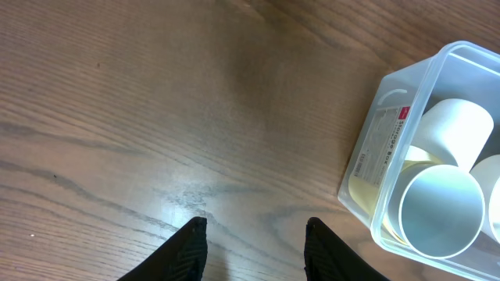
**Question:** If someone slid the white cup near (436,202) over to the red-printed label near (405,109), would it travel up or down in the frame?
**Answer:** up

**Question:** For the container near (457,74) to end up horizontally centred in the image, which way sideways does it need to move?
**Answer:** left

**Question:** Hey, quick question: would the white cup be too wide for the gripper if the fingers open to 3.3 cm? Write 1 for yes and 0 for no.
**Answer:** 1

